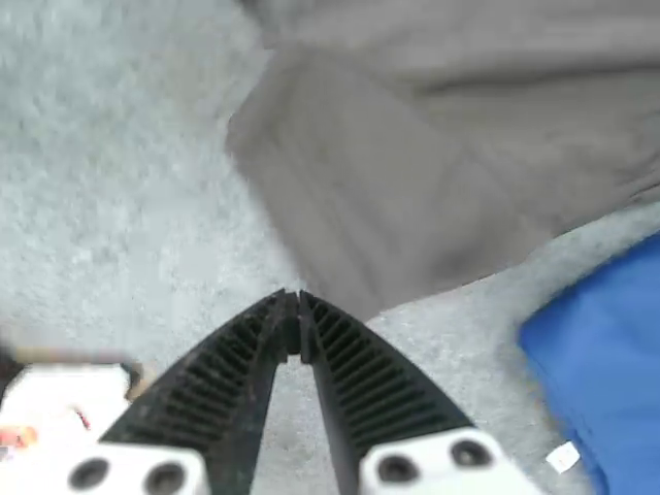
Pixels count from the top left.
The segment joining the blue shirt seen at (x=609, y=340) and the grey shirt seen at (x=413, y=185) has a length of 0.11m.
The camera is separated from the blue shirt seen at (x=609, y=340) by 0.20m.
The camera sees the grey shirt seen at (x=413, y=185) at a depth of 0.20m.
